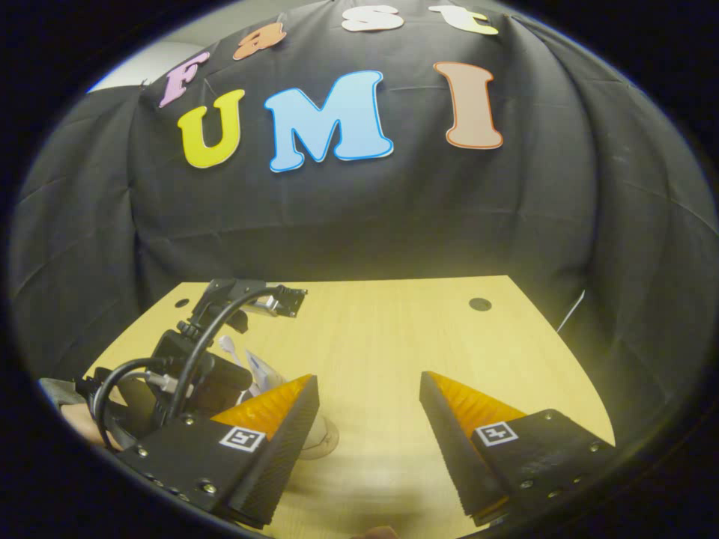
the spot at (293, 222) z-depth - 63.4cm
closest between the spot at (292, 168) and the spot at (551, 364) - The spot at (551, 364)
the spot at (234, 171) z distance from camera - 60.0cm
camera depth of the spot at (367, 218) - 58.2cm
